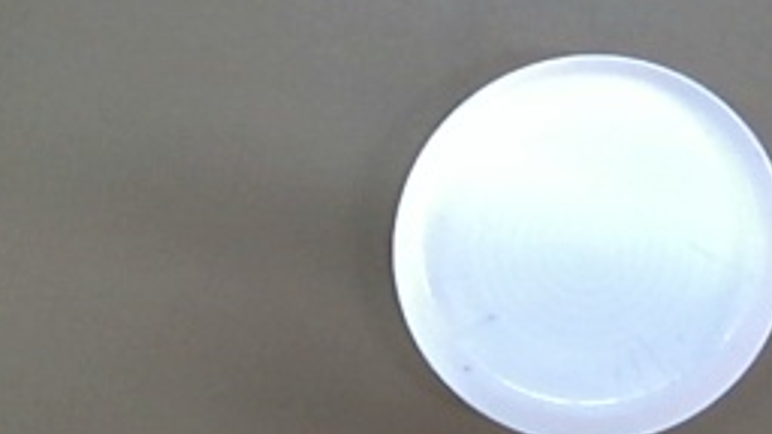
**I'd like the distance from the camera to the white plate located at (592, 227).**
557 millimeters

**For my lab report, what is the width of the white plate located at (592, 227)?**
188 millimeters

